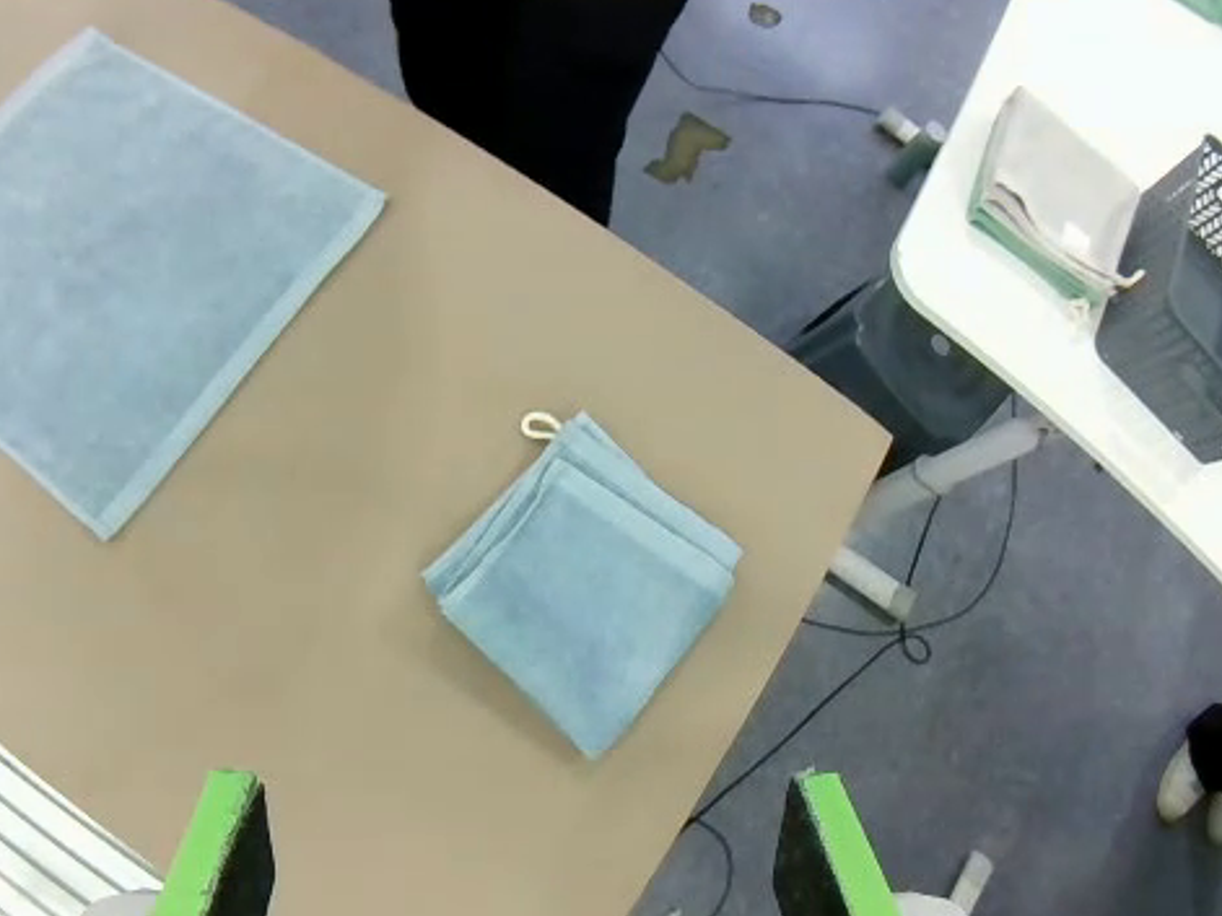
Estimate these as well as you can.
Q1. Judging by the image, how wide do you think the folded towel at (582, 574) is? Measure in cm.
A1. Maybe 17.2 cm.

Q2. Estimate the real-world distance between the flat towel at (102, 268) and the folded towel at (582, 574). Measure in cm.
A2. Looks like 44.2 cm.

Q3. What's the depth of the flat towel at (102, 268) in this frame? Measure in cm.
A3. The camera is 66.8 cm from the flat towel at (102, 268).

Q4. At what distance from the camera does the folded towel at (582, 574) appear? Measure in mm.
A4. Roughly 663 mm.

